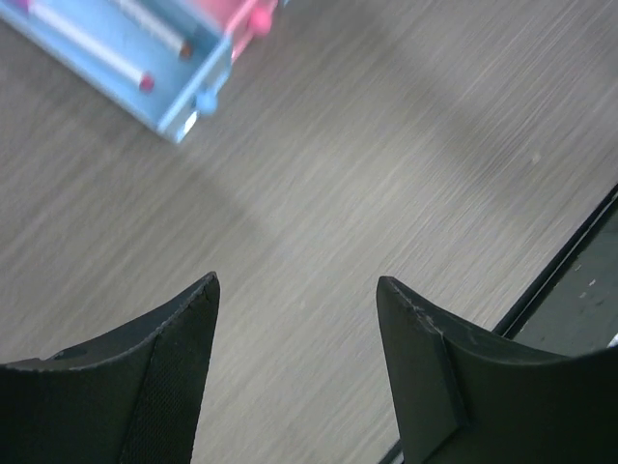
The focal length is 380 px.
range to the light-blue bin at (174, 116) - 9.4 in.
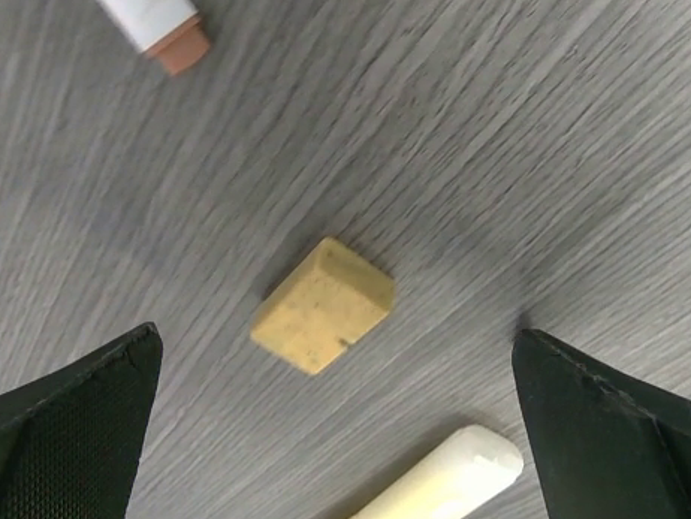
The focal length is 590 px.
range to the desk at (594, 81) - 4.3 in.
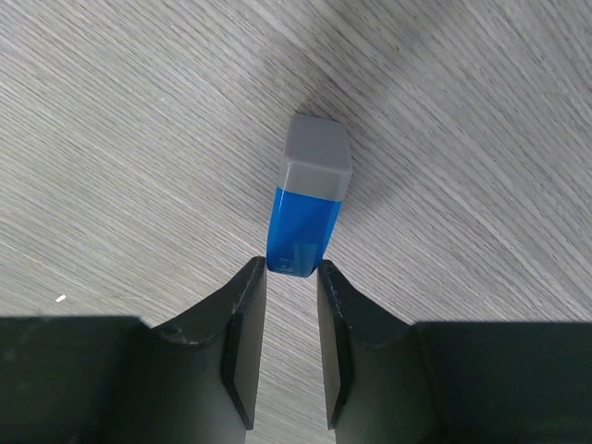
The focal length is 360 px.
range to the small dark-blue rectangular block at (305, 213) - 4.5 in.
